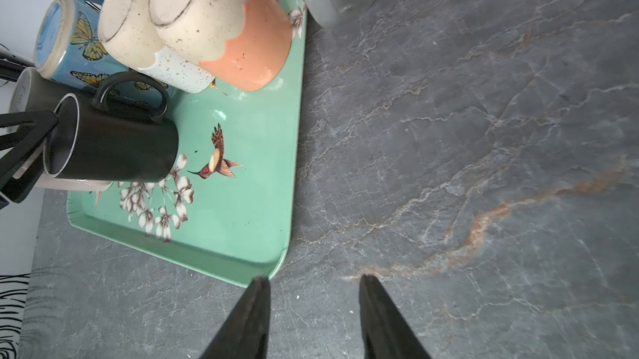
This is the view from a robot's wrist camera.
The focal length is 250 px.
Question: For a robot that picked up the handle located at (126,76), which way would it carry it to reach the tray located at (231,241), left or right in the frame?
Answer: Right.

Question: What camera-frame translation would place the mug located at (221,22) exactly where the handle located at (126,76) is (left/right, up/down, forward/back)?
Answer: Left 12.6 cm, down 1.8 cm and forward 7.5 cm.

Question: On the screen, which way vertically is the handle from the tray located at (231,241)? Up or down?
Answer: Up.

